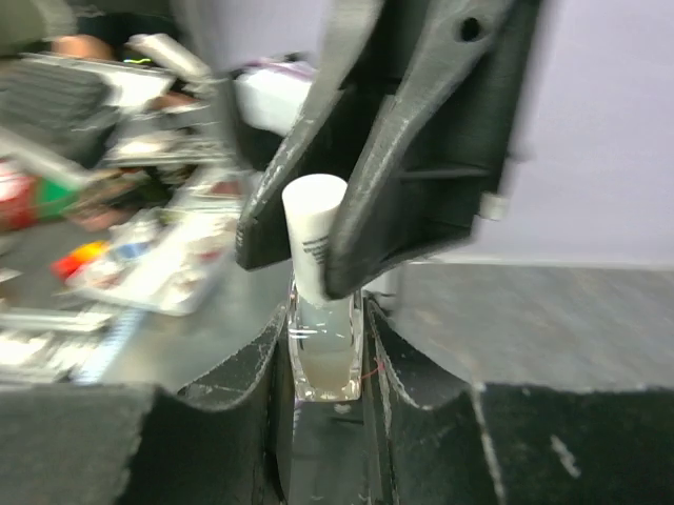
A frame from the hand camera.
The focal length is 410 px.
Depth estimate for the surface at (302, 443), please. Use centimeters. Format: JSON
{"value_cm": 55.4}
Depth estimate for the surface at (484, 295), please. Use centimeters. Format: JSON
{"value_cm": 72.3}
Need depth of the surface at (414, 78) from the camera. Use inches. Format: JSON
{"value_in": 4.1}
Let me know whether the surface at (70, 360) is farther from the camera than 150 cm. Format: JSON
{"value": false}
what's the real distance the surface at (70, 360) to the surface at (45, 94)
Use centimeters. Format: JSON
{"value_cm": 46.8}
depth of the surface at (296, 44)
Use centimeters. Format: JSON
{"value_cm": 65.8}
